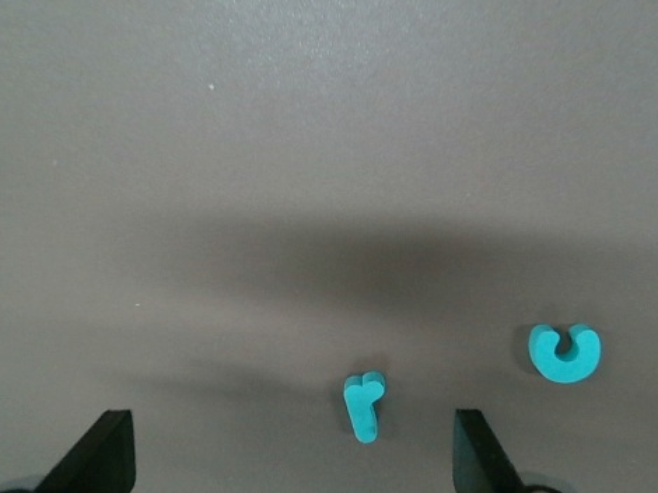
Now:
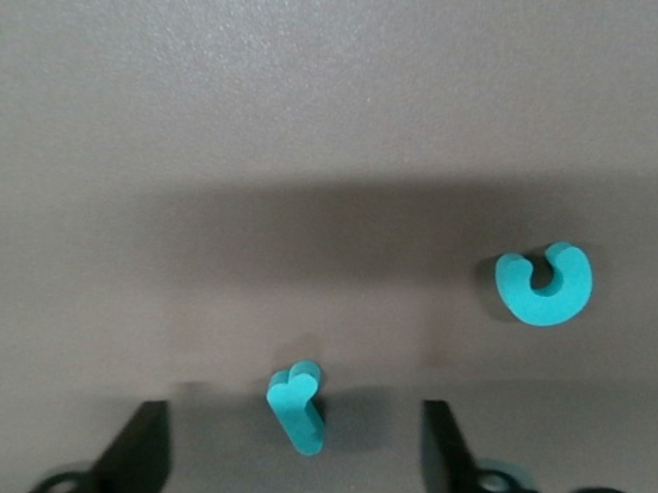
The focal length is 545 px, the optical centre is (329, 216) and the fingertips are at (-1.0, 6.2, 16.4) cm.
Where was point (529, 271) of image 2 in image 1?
[556, 341]
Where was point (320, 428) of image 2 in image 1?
[375, 423]
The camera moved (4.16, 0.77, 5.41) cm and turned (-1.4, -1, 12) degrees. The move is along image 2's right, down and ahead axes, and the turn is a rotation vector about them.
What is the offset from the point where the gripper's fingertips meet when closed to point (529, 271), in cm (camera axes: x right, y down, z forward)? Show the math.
In image 1: (556, 341)
Lens distortion: small
Without the rotation = (556, 341) rotated by (1.4, 1, -12) degrees = (586, 277)
Disparity in x = 586 - 529 = 57 px
Pixels from centre = 586 - 329 = 257 px
Depth = (focal length * move right - pixels from centre * move ahead) / disparity = (545 * 4.16 - 257 * 5.41) / 57 = (2267.2 - 1390.37) / 57 = 876.83 / 57 = 15.4 cm
Right of the camera = (x - centre x) * depth / focal length = (529 - 329) * 15.4 / 545 = 5.7 cm
Down from the camera = (y - centre y) * depth / focal length = (271 - 216) * 15.4 / 545 = 1.6 cm
From the fingertips = (right, down, depth) - fingertips = (5.7, 1.6, 15.4) - (-1.0, 6.2, 16.4) = (6.7, -4.6, -1.0) cm
Between the fingers? no
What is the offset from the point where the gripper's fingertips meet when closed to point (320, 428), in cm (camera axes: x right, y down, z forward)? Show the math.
In image 1: (375, 423)
Lens distortion: small
Without the rotation = (375, 423) rotated by (1.4, 1, -12) degrees = (425, 394)
Disparity in x = 425 - 320 = 105 px
Pixels from centre = 425 - 329 = 96 px
Depth = (focal length * move right - pixels from centre * move ahead) / disparity = (545 * 4.16 - 96 * 5.41) / 105 = (2267.2 - 519.36) / 105 = 1747.84 / 105 = 16.6 cm
Right of the camera = (x - centre x) * depth / focal length = (320 - 329) * 16.6 / 545 = -0.3 cm
Down from the camera = (y - centre y) * depth / focal length = (428 - 216) * 16.6 / 545 = 6.5 cm
From the fingertips = (right, down, depth) - fingertips = (-0.3, 6.5, 16.6) - (-1.0, 6.2, 16.4) = (0.7, 0.3, 0.2) cm
Between the fingers? yes
